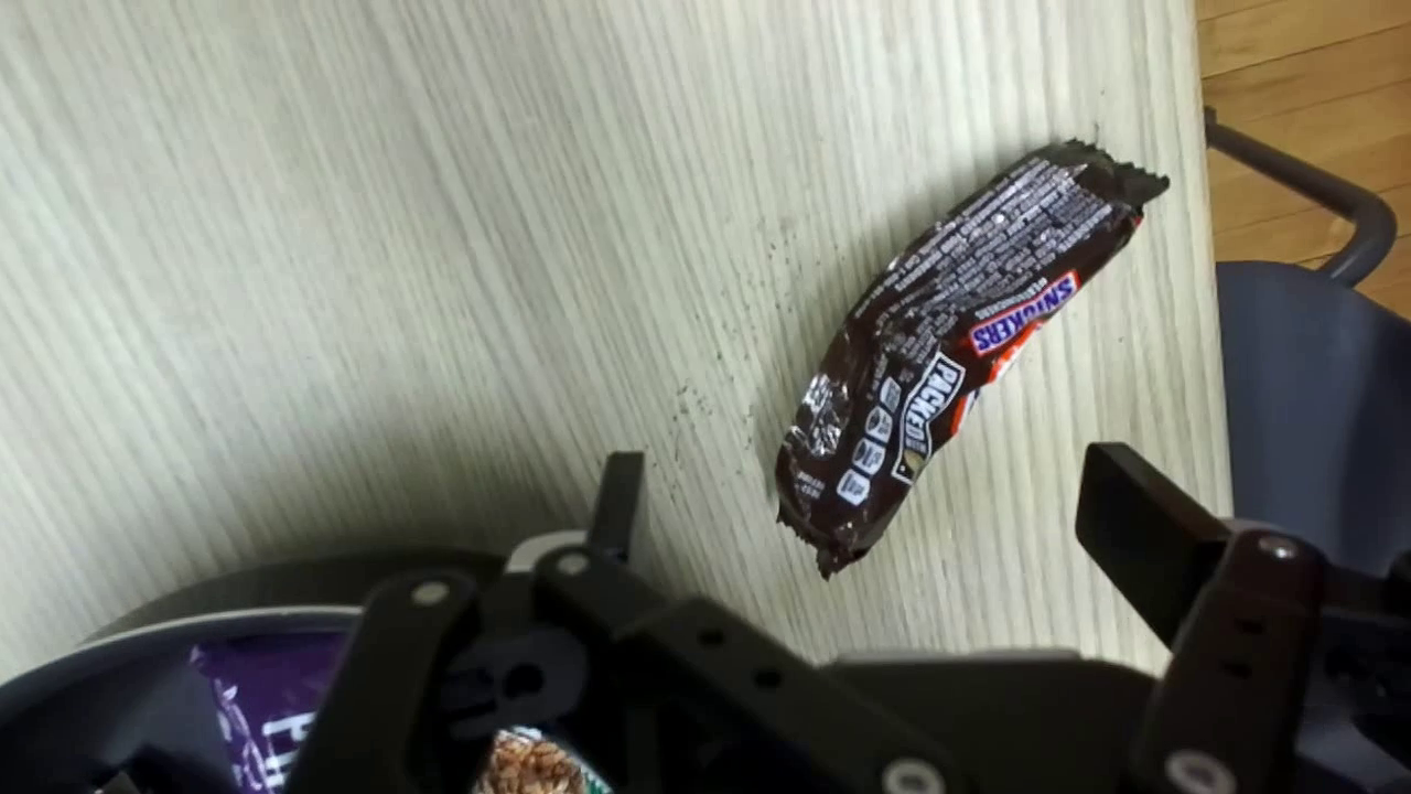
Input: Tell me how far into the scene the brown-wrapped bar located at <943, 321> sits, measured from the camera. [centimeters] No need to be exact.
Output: I'd estimate 20 cm.
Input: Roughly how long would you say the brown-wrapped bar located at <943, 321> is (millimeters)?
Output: Around 123 mm, longest side.
